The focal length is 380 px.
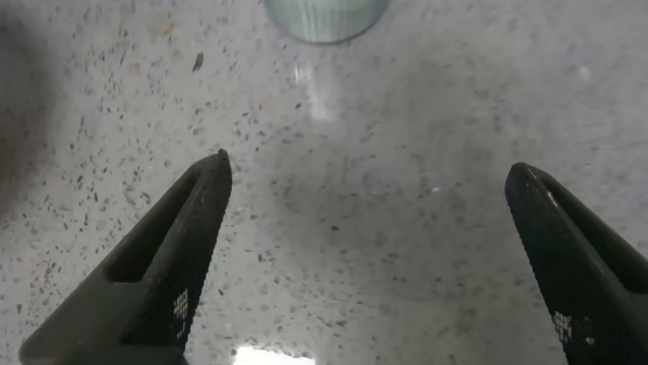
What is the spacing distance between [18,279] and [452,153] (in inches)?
9.02

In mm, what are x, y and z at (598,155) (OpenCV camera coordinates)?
(145, -14, 194)

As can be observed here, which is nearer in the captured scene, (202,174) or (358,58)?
(202,174)

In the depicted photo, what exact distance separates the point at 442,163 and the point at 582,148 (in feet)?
0.248

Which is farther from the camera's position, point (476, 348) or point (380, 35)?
point (380, 35)

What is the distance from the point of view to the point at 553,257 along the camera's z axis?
0.306 feet

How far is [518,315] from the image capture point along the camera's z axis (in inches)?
7.11

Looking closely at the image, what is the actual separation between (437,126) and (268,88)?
9.3 centimetres

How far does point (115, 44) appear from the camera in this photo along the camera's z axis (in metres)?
0.213

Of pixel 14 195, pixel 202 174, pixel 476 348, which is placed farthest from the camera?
pixel 14 195

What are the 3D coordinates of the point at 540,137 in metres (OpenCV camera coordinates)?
(0.115, -0.024, 0.197)

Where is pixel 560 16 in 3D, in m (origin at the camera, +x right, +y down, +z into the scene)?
(0.134, -0.094, 0.209)

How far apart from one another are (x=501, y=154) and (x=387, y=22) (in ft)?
0.314

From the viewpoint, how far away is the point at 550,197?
0.097 m

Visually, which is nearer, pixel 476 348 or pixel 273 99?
pixel 476 348

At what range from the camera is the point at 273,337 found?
18.2 cm

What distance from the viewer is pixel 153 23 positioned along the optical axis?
21.5 cm

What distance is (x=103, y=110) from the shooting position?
0.206 m

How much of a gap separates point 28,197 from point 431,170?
209 millimetres

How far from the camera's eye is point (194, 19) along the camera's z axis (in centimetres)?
21.5

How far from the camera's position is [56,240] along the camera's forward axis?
19.4 centimetres

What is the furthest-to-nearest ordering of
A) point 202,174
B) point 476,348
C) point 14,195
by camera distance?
point 14,195 > point 476,348 > point 202,174

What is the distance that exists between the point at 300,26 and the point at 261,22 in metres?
0.033
